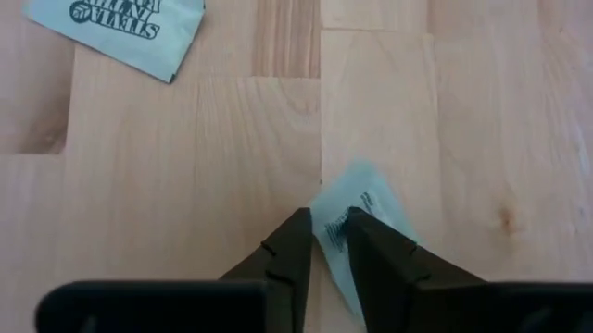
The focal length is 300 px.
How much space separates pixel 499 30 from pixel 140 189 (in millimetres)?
137

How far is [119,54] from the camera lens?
0.294 ft

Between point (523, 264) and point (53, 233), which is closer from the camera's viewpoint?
point (53, 233)

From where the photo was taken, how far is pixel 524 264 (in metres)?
0.104

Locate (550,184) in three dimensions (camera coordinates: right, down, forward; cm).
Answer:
(9.3, 0.6, 11.0)

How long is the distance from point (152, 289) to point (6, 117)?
0.095m

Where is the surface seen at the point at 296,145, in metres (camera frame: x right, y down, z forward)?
(0.000, -0.007, 0.092)

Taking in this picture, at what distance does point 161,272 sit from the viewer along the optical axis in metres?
0.086

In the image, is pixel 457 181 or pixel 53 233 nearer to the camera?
pixel 53 233

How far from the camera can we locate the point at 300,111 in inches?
3.65

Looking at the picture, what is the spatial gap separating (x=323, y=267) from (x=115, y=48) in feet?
0.305

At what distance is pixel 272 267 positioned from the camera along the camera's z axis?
62 mm

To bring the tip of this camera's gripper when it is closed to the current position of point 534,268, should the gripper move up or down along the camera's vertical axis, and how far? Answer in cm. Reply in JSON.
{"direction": "down", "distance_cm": 1.8}

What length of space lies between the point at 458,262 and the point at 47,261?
0.411 ft

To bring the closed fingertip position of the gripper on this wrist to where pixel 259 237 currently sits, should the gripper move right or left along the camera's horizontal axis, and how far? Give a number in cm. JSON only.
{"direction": "left", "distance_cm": 2.2}

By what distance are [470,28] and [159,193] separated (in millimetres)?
121

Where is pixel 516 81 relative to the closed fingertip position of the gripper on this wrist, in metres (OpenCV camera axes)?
(0.071, -0.051, 0.002)

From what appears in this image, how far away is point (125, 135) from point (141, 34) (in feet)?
0.110

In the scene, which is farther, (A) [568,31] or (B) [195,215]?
(A) [568,31]

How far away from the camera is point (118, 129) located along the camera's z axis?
0.283ft

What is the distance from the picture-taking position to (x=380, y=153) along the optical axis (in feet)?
0.312

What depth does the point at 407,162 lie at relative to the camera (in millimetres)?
96

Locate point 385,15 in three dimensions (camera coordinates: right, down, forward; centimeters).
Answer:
(3.1, -5.4, 10.5)

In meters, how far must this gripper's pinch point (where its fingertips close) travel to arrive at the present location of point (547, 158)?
0.085

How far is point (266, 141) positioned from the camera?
0.091 metres
